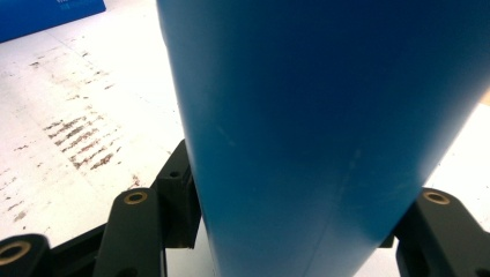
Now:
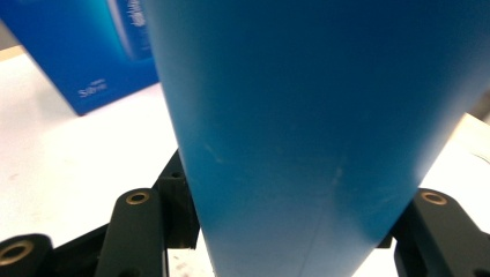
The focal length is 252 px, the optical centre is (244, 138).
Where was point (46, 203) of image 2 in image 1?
out of view
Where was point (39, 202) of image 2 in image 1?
out of view
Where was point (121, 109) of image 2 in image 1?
out of view
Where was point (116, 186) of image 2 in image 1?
out of view
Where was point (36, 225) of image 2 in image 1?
out of view
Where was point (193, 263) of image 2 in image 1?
[37, 198]
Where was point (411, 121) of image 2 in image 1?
on the gripper
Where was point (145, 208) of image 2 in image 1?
on the gripper
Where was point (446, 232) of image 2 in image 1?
on the gripper
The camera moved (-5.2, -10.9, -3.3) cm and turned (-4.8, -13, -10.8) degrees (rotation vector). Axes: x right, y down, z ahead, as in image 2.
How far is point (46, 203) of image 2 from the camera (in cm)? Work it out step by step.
In image 1: out of view, so can't triangulate
Estimated depth ≈ 26.5 cm
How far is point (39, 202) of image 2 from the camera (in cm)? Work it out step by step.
In image 1: out of view, so can't triangulate
Estimated depth ≈ 26.6 cm
